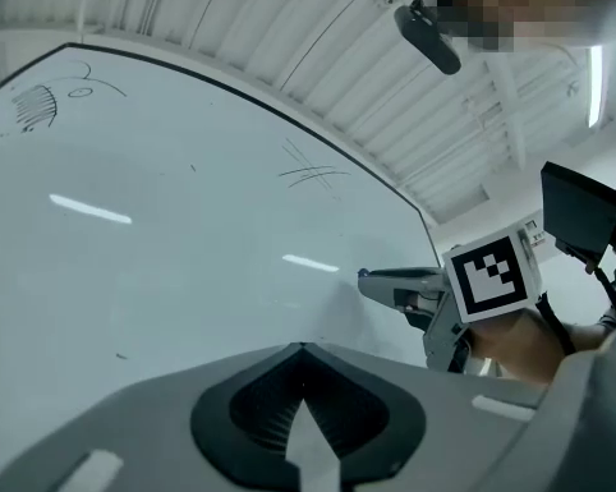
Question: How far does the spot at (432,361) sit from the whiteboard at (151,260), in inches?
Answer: 11.7

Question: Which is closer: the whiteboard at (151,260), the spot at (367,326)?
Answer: whiteboard at (151,260)

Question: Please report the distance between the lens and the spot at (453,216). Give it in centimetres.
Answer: 317.6

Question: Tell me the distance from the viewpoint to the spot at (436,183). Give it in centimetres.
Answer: 243.0

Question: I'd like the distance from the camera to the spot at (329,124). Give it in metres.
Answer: 1.630

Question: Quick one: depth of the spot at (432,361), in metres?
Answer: 0.170

